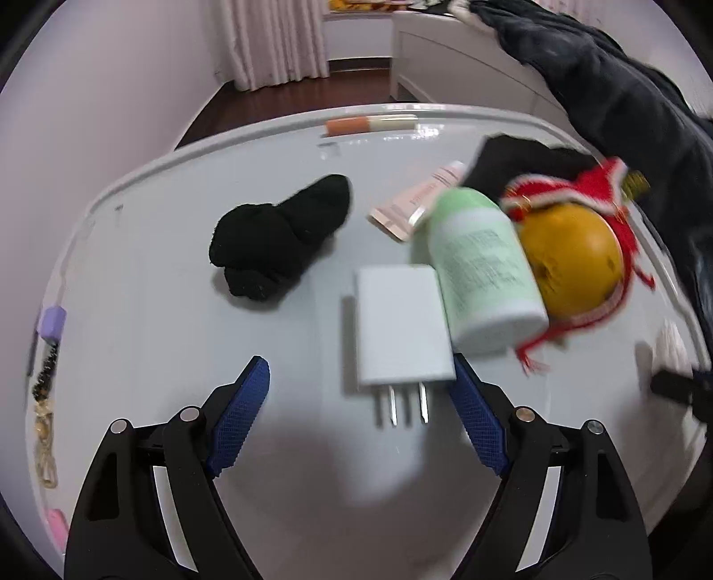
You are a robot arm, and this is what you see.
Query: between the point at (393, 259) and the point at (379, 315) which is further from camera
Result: The point at (393, 259).
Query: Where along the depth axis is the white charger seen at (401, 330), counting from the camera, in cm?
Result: Around 10.5 cm.
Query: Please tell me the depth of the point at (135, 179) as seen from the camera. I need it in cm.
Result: Around 21.0 cm.
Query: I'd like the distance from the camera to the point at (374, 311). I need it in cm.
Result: Around 11.0 cm.
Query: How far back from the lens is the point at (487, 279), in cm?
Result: Around 9.9 cm.
